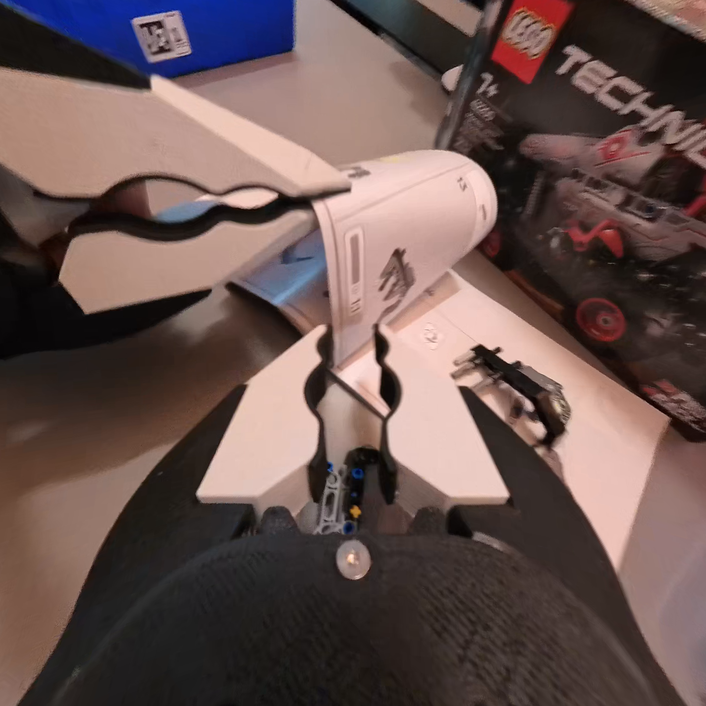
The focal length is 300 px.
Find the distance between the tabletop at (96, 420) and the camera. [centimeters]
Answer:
17 cm or so.
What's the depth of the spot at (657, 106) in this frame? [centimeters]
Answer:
Around 13 cm.
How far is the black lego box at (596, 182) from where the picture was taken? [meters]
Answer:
Depth: 0.16 m.
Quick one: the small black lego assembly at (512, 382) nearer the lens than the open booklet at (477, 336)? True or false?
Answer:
True
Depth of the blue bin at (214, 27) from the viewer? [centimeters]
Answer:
The camera is 28 cm from the blue bin at (214, 27).
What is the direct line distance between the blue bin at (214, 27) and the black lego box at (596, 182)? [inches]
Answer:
The distance is about 14 in.
